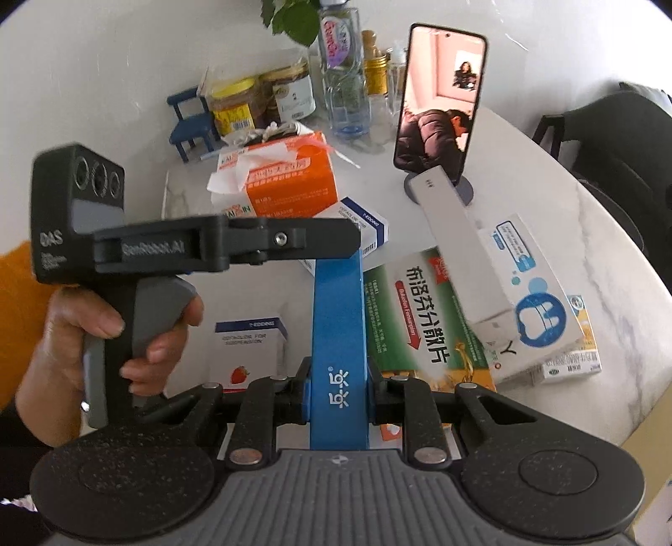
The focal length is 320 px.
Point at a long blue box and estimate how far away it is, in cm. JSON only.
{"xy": [338, 337], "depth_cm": 12.8}
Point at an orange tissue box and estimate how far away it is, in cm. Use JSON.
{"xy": [290, 177], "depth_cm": 29.4}
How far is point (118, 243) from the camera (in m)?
0.105
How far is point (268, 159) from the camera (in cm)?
30.1
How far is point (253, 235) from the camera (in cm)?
11.6
